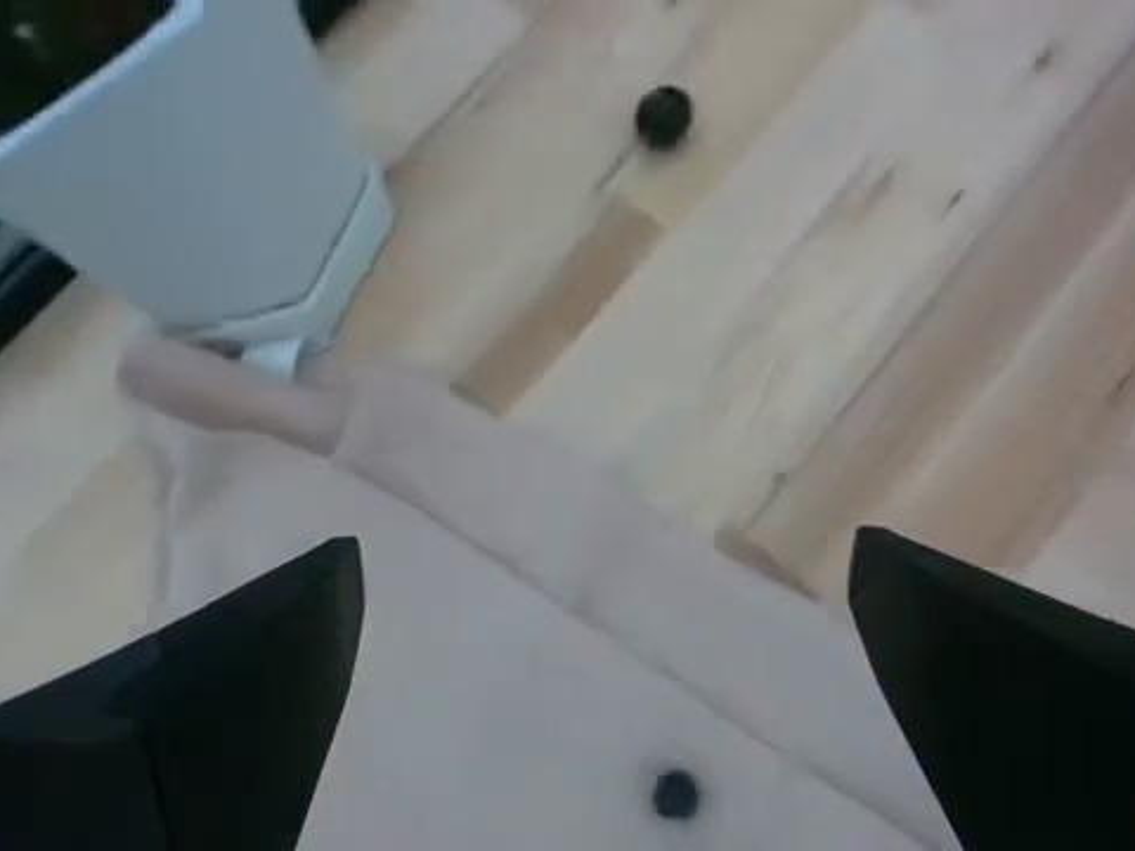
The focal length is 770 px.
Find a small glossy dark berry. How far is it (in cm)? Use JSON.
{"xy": [663, 114], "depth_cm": 31.5}
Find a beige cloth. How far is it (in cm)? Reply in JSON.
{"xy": [585, 658], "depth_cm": 25.8}
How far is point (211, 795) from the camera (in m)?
0.068
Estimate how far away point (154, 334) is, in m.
0.320
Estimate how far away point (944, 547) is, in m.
0.254
